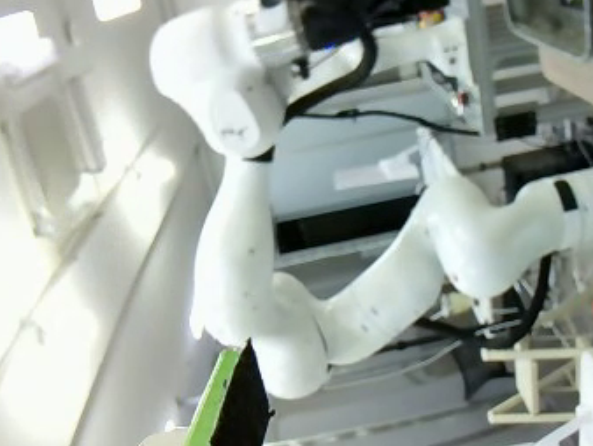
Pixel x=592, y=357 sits 1.15 metres from the camera.
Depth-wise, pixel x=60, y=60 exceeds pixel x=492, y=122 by 1.42 metres.
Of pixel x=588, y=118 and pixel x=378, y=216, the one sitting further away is pixel x=378, y=216.
